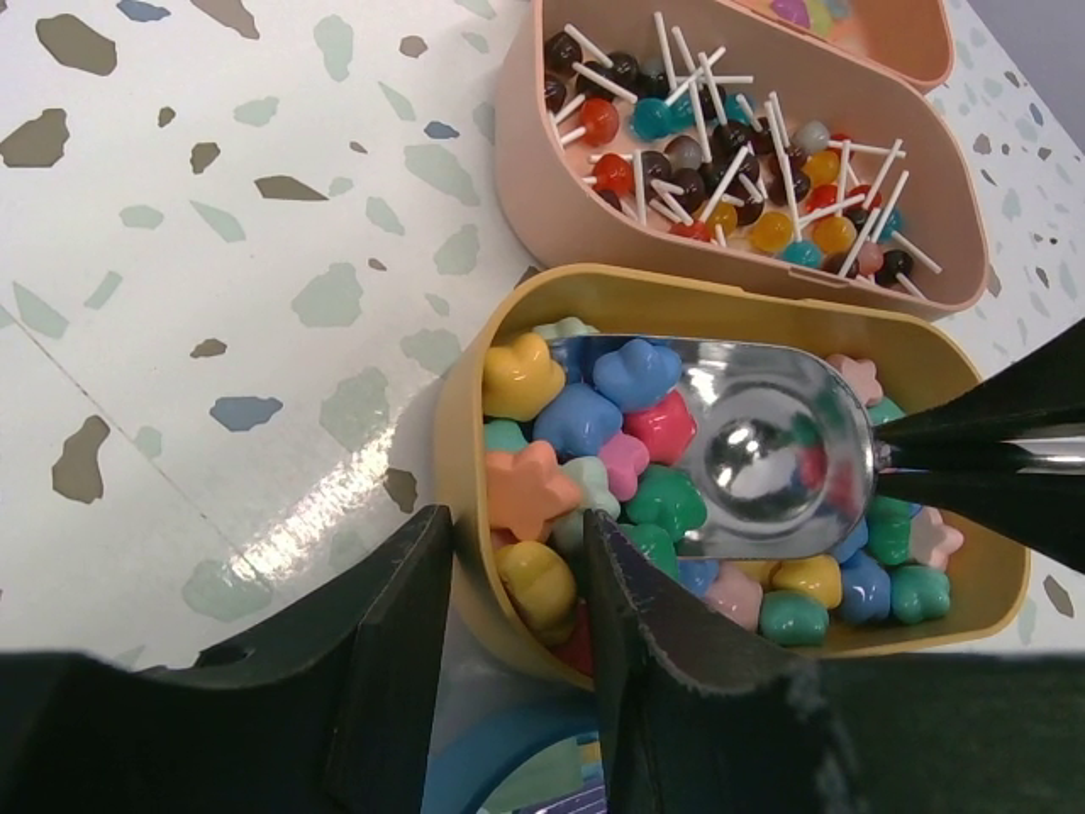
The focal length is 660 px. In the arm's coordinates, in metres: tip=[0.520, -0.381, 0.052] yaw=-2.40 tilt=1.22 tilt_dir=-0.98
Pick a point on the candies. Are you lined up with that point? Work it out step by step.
Candies: at (582, 416)
Spot straight below the gripper: (516, 521)
Error right in the picture ≈ 0.017 m
Error up in the picture ≈ 0.028 m
Picture right, in the arm's axes = (cos(yaw), sin(yaw)) = (cos(-2.40), sin(-2.40)) = (-0.737, -0.675)
Picture up, in the arm's axes = (-sin(yaw), cos(yaw)) = (0.675, -0.737)
Move = error right * picture right + error up * picture up = 0.017 * (-0.737, -0.675) + 0.028 * (0.675, -0.737) = (0.006, -0.032) m
Goal = tip + move = (0.520, -0.381) + (0.006, -0.032) = (0.526, -0.413) m
Length of the move = sqrt(0.006^2 + (-0.032)^2) = 0.033 m
Lined up (within 0.02 m)? 0.033 >= 0.02, so no
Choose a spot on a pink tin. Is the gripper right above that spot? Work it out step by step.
Pink tin: at (558, 206)
Spot straight below the gripper: (516, 521)
Error right in the picture ≈ 0.010 m
Error up in the picture ≈ 0.088 m
Picture right, in the arm's axes = (cos(yaw), sin(yaw)) = (cos(-2.40), sin(-2.40)) = (-0.737, -0.675)
Picture up, in the arm's axes = (-sin(yaw), cos(yaw)) = (0.675, -0.737)
Move = error right * picture right + error up * picture up = 0.010 * (-0.737, -0.675) + 0.088 * (0.675, -0.737) = (0.052, -0.072) m
Goal = tip + move = (0.520, -0.381) + (0.052, -0.072) = (0.572, -0.453) m
Length of the move = sqrt(0.052^2 + (-0.072)^2) = 0.089 m
Lined up (within 0.02 m)? 0.089 >= 0.02, so no
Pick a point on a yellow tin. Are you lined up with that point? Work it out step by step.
Yellow tin: at (463, 423)
Spot straight below the gripper: (516, 521)
Error right in the picture ≈ -0.015 m
Error up in the picture ≈ 0.019 m
Picture right, in the arm's axes = (cos(yaw), sin(yaw)) = (cos(-2.40), sin(-2.40)) = (-0.737, -0.675)
Picture up, in the arm's axes = (-sin(yaw), cos(yaw)) = (0.675, -0.737)
Move = error right * picture right + error up * picture up = -0.015 * (-0.737, -0.675) + 0.019 * (0.675, -0.737) = (0.024, -0.004) m
Goal = tip + move = (0.520, -0.381) + (0.024, -0.004) = (0.544, -0.385) m
Length of the move = sqrt(0.024^2 + (-0.004)^2) = 0.024 m
Lined up (within 0.02 m)? 0.024 >= 0.02, so no
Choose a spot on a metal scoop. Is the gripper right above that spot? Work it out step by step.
Metal scoop: at (773, 460)
Spot straight below the gripper: (516, 521)
Error right in the picture ≈ 0.078 m
Error up in the picture ≈ 0.024 m
Picture right, in the arm's axes = (cos(yaw), sin(yaw)) = (cos(-2.40), sin(-2.40)) = (-0.737, -0.675)
Picture up, in the arm's axes = (-sin(yaw), cos(yaw)) = (0.675, -0.737)
Move = error right * picture right + error up * picture up = 0.078 * (-0.737, -0.675) + 0.024 * (0.675, -0.737) = (-0.041, -0.070) m
Goal = tip + move = (0.520, -0.381) + (-0.041, -0.070) = (0.479, -0.451) m
Length of the move = sqrt((-0.041)^2 + (-0.070)^2) = 0.081 m
Lined up (within 0.02 m)? 0.081 >= 0.02, so no
